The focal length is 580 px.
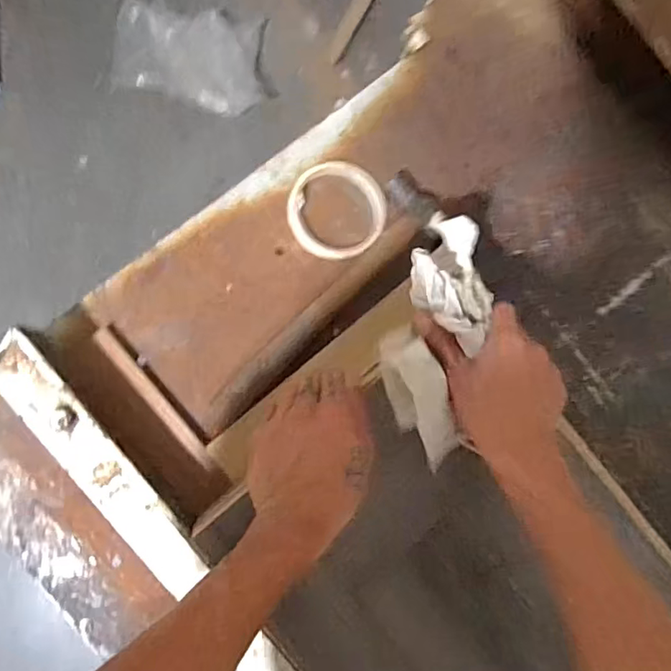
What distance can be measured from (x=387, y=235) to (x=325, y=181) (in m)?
0.080

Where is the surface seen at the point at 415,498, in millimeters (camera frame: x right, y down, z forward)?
(64, 130, 457)

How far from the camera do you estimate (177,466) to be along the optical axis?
0.496 m

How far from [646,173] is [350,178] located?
0.318 metres

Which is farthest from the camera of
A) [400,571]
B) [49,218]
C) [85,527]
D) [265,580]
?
[49,218]

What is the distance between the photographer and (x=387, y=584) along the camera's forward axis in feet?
1.471

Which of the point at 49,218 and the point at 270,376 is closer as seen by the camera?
the point at 270,376

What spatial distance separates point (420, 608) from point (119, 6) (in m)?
1.422

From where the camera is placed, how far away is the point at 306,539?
0.385 m

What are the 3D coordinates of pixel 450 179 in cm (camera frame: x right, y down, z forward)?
(11.4, -15.4, 57.3)

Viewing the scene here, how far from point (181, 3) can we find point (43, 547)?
4.162ft

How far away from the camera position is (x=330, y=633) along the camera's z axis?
0.441m

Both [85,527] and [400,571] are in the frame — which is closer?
[400,571]

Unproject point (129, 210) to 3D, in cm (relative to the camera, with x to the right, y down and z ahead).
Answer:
(-47.2, -28.6, 131.8)

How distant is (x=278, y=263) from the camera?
0.539 m

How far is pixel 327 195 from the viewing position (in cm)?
54.8

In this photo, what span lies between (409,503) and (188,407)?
213 millimetres

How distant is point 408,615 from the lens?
0.449 m

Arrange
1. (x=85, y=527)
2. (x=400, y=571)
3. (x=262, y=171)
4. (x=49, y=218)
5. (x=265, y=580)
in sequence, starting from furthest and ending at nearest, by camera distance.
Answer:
(x=49, y=218) > (x=262, y=171) > (x=85, y=527) > (x=400, y=571) > (x=265, y=580)

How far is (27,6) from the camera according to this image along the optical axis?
1.312m

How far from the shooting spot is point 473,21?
1.916 feet

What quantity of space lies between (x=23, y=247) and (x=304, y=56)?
78.9 centimetres

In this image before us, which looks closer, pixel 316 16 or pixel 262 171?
pixel 262 171
